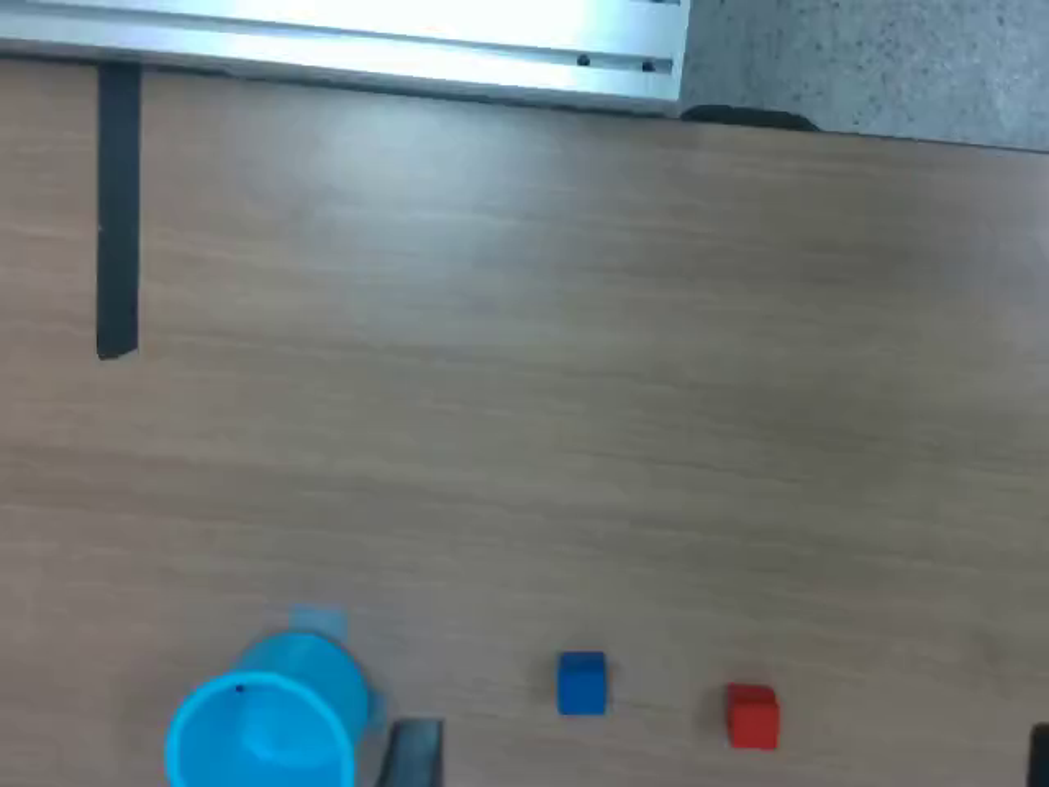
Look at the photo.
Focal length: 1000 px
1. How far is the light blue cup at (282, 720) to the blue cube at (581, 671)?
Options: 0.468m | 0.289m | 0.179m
0.179m
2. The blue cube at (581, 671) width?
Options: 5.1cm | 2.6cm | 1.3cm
2.6cm
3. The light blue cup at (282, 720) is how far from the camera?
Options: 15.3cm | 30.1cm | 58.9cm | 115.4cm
58.9cm
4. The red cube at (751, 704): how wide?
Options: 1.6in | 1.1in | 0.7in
1.1in
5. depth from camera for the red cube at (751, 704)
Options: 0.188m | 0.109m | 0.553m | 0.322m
0.553m
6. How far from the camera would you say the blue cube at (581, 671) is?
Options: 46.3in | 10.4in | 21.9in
21.9in
